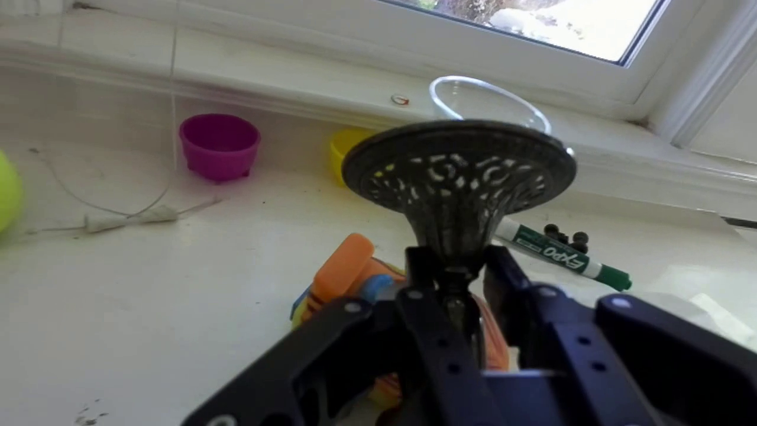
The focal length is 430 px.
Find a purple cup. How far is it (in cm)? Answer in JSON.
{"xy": [219, 136], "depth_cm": 36.6}
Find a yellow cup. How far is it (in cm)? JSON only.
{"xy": [340, 139], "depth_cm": 39.2}
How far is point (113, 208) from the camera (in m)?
0.296
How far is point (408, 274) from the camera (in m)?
0.153
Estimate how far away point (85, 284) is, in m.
0.247
